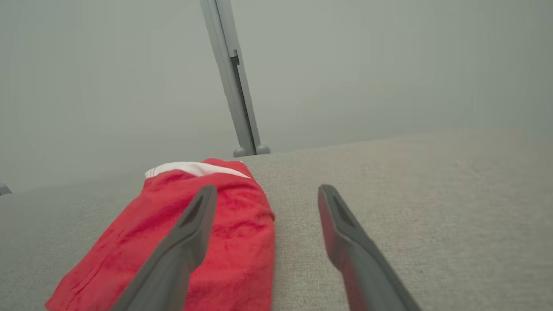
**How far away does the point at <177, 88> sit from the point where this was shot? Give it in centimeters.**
67.6cm.

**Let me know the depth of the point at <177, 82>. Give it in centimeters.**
66.9cm.

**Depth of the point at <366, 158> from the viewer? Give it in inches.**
13.4in.

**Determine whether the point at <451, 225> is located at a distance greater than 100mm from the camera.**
Yes.

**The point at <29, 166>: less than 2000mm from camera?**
Yes.

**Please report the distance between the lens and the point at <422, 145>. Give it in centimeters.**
35.0cm.

